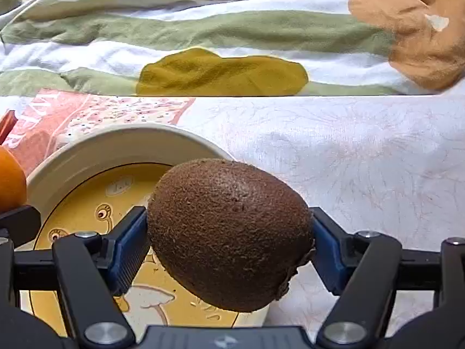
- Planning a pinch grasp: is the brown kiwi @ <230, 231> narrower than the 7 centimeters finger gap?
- yes
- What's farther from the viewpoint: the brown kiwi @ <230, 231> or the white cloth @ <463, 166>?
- the white cloth
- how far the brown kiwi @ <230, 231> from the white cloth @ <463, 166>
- 0.224 meters
